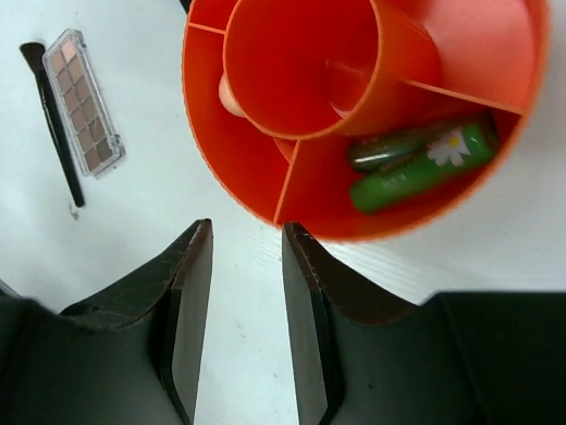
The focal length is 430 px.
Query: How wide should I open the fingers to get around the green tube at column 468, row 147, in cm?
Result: 1.6 centimeters
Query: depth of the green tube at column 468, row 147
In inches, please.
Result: 6.6 inches
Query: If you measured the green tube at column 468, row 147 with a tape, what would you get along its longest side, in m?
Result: 0.067 meters
